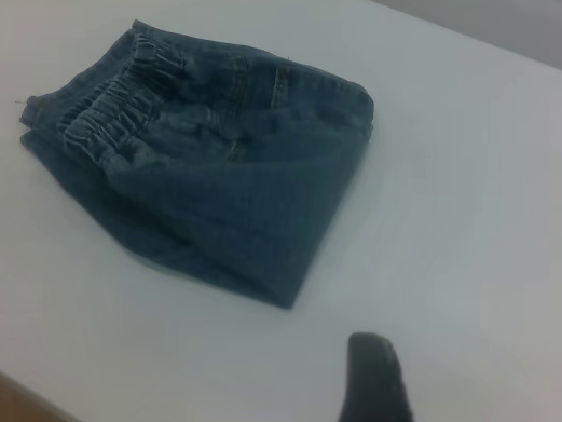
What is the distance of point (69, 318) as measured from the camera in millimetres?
482

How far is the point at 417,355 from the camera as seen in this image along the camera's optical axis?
0.493m

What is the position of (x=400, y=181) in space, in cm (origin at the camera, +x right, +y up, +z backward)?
(10.9, 2.7, -60.2)

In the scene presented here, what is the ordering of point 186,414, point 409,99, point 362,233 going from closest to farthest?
point 186,414, point 362,233, point 409,99

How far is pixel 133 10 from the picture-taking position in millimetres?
723

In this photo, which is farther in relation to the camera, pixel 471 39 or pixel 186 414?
pixel 471 39

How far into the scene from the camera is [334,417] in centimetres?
45.7

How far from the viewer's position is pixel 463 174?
61.4 centimetres

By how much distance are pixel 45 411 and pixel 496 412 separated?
312 mm

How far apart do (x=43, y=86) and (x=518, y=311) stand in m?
0.472

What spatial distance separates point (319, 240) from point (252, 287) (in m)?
0.071

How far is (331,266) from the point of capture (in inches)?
21.11

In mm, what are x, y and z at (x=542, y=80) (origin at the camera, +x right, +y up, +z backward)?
(280, 140, -714)

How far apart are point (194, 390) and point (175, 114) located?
241 millimetres

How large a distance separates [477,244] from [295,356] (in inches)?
7.57

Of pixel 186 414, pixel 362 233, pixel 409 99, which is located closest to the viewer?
pixel 186 414

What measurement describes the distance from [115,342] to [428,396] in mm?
227

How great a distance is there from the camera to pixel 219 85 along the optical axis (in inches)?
24.10

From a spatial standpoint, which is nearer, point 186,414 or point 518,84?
point 186,414

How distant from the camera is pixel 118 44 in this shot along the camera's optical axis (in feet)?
2.106

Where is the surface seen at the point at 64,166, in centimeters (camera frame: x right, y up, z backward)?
(-17.9, 3.7, -54.0)

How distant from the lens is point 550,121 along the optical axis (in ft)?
2.204

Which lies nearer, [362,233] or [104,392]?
[104,392]
